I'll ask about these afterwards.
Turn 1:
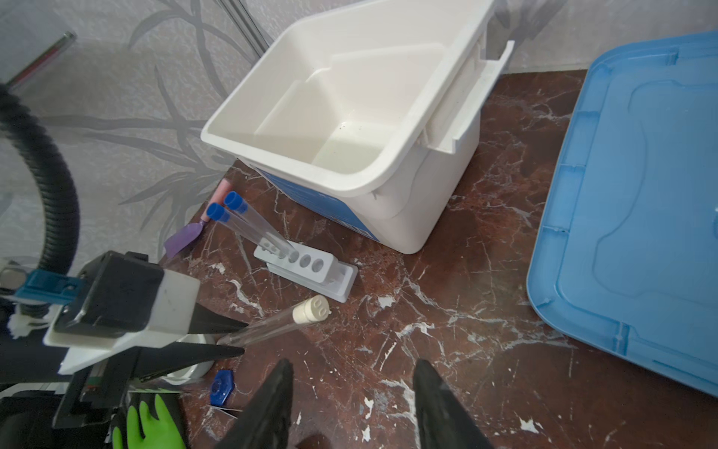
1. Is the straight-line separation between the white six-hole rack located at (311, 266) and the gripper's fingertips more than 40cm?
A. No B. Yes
A
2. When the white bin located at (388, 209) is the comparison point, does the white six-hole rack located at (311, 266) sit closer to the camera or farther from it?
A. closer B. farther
B
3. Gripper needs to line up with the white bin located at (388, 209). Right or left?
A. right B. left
A
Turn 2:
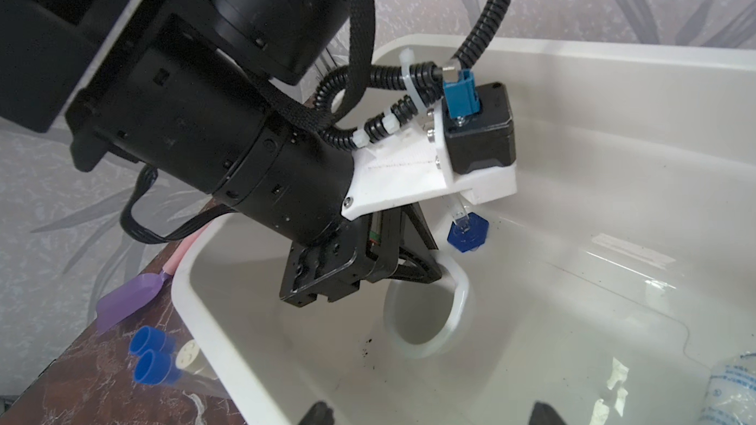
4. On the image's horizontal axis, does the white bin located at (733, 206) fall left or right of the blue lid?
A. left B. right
B
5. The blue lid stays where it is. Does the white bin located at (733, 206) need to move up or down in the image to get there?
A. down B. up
A
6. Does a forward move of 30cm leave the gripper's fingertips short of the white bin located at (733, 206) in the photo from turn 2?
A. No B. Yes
A
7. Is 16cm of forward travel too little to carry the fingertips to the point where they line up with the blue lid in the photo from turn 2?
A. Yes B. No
B
